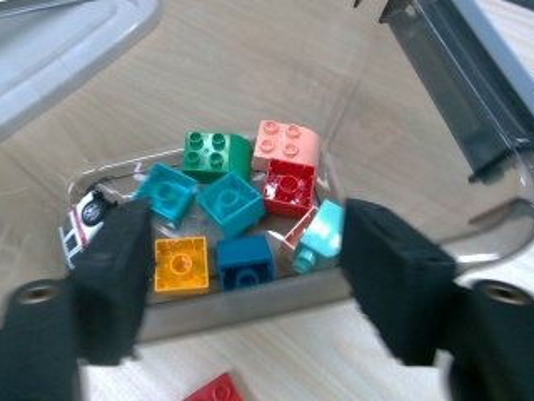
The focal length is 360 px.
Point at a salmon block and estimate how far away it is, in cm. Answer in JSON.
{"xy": [287, 142], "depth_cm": 25.7}
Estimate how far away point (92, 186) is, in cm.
27.4
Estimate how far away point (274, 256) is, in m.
0.240
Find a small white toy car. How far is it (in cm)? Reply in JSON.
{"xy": [85, 219], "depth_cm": 21.5}
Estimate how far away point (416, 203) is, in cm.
24.0
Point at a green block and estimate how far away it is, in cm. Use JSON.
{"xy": [214, 156], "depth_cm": 25.1}
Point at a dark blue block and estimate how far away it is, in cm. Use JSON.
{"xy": [246, 259], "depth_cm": 21.0}
